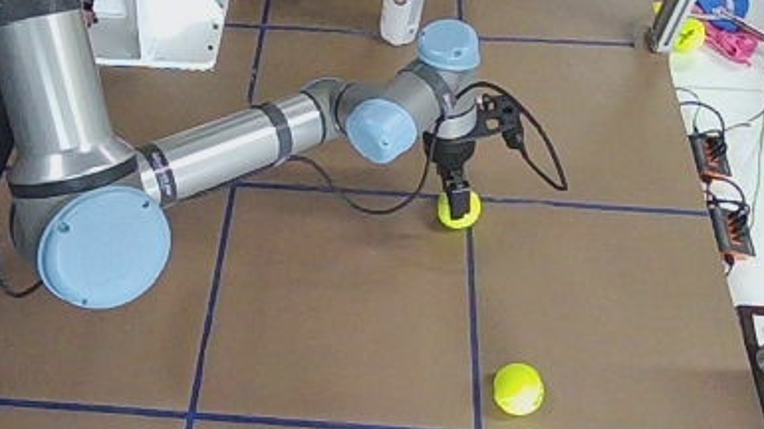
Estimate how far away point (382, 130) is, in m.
0.869
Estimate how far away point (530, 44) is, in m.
1.454
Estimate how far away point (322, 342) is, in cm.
108.9
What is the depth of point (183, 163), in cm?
84.8
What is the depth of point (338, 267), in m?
1.163
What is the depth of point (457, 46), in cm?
89.9
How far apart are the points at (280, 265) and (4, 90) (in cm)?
60.0
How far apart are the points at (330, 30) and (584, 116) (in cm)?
52.1
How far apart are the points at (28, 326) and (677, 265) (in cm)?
101.0
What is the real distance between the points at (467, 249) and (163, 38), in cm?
71.5
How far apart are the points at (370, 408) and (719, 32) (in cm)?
118.5
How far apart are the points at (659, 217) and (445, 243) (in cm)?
36.4
